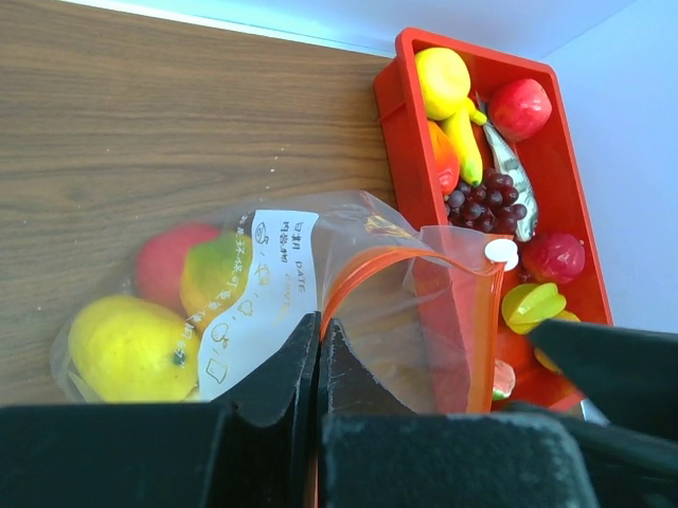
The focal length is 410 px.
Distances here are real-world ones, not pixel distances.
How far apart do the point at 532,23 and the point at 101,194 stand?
57.3 centimetres

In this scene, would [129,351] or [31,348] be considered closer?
[129,351]

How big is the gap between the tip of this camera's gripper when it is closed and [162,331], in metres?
0.119

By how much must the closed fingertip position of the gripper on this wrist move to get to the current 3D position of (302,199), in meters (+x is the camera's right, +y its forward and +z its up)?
(-0.035, 0.260, 0.082)

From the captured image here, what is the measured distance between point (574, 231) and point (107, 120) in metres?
0.556

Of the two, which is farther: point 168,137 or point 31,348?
point 168,137

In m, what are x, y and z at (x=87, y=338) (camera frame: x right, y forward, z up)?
(-0.145, 0.229, -0.045)

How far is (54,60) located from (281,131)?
0.620 ft

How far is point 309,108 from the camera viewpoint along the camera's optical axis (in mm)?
434

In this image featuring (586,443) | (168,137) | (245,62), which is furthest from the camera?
(245,62)

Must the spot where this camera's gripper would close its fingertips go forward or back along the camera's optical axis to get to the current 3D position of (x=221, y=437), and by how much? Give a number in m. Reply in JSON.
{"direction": "back", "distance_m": 0.112}

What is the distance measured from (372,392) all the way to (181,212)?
308 mm

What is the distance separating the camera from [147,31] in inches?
14.02

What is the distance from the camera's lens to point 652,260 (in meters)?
0.572

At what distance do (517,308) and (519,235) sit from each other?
0.340ft

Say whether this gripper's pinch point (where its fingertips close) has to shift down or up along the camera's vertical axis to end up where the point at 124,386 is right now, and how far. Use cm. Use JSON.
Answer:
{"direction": "down", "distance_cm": 4.4}

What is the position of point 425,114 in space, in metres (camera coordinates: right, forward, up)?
(0.080, 0.413, 0.143)

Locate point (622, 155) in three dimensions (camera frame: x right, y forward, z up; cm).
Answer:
(39.8, 58.8, 14.8)

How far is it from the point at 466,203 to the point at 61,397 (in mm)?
412

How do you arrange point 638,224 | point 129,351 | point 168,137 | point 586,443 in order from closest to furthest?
point 586,443 → point 129,351 → point 168,137 → point 638,224

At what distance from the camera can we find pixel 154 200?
0.337 m

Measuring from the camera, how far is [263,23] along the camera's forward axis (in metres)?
0.435

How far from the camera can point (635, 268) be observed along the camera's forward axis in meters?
0.590

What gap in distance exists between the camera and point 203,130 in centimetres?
36.9

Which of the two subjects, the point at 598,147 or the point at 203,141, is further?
the point at 598,147

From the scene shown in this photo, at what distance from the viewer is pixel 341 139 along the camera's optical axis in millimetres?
451

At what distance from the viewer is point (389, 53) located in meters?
0.520
